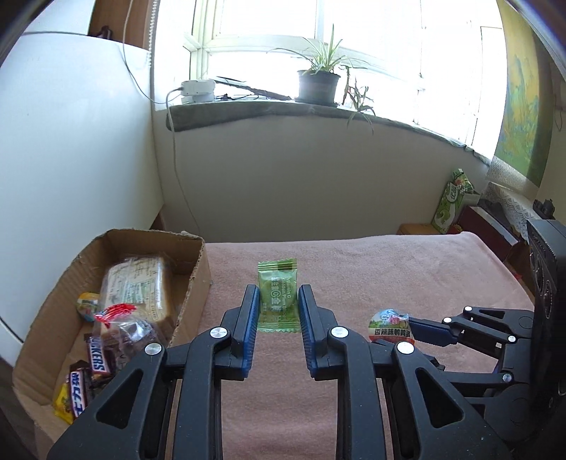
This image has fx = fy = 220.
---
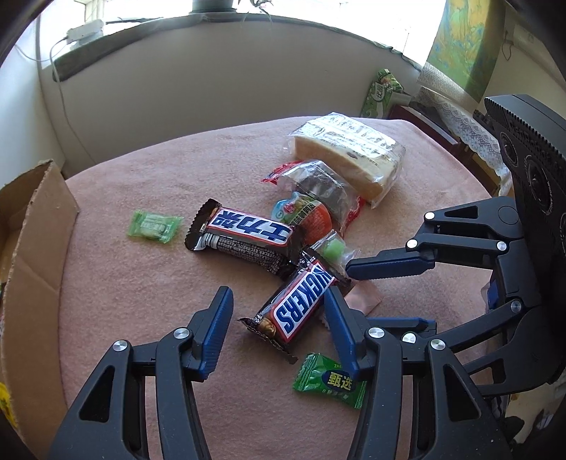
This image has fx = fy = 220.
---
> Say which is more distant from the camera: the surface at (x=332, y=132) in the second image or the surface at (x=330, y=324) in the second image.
The surface at (x=332, y=132) in the second image is more distant.
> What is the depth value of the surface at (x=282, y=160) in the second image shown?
It's about 22.0 centimetres away.
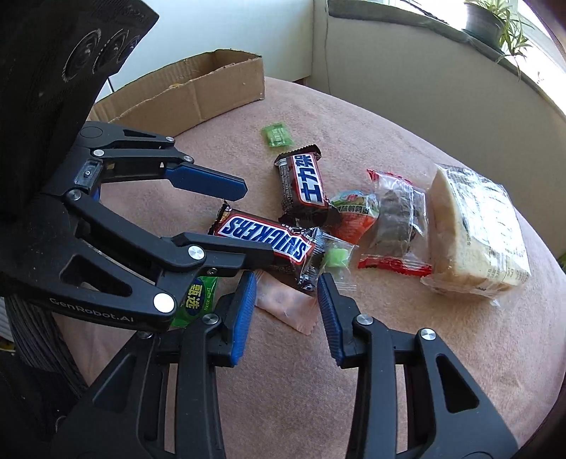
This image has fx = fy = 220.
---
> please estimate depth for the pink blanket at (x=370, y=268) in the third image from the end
It's roughly 29.6 centimetres from the lens.
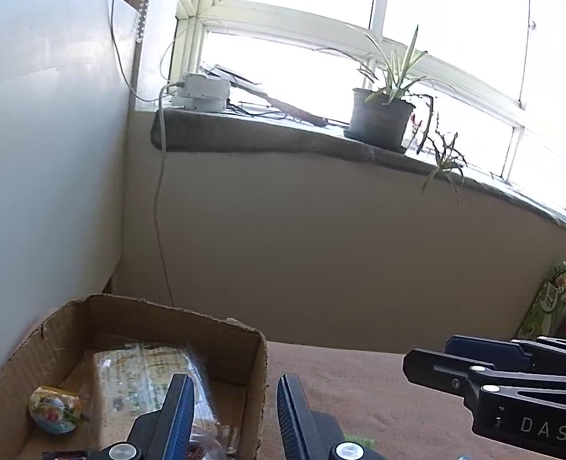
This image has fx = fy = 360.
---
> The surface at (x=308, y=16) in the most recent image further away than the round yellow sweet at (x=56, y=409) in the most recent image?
Yes.
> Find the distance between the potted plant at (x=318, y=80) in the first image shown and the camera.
The camera is 54.0 centimetres from the potted plant at (x=318, y=80) in the first image shown.
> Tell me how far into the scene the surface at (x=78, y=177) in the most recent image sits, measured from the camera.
That's 42.9 centimetres.
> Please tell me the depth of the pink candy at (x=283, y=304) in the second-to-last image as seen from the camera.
It's 12.3 centimetres away.
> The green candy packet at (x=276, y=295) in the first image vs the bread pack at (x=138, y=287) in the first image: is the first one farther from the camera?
No.
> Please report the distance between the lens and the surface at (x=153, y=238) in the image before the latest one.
Around 7.4 centimetres.
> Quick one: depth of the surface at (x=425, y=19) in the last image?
Depth: 133.2 centimetres.
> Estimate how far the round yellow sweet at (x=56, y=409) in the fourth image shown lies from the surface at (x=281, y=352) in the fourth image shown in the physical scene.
Roughly 22.4 centimetres in a straight line.
